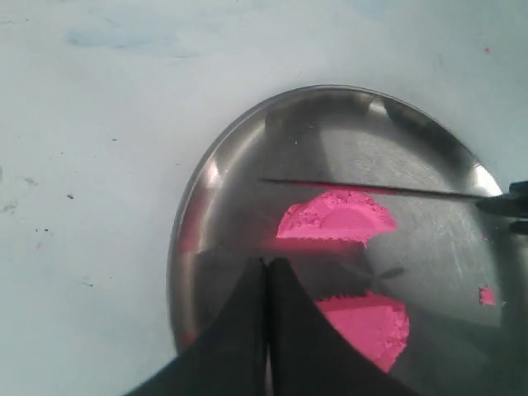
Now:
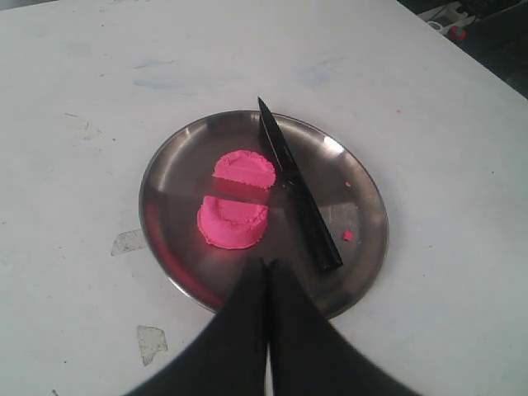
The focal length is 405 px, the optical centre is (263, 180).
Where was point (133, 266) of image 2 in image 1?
out of view
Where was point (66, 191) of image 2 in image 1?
out of view
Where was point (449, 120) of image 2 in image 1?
out of view
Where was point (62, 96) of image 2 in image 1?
out of view
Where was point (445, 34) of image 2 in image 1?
out of view
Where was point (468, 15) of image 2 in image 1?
out of view
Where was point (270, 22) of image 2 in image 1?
out of view
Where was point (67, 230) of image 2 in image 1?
out of view
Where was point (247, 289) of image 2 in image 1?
on the gripper
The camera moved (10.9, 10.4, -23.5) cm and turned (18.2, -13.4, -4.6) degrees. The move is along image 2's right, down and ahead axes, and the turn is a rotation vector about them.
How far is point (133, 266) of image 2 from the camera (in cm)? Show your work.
Same point in image 1: out of view, so can't triangulate
Estimated depth ≈ 37.8 cm
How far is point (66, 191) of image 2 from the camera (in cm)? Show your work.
Same point in image 1: out of view, so can't triangulate
Estimated depth ≈ 41.2 cm
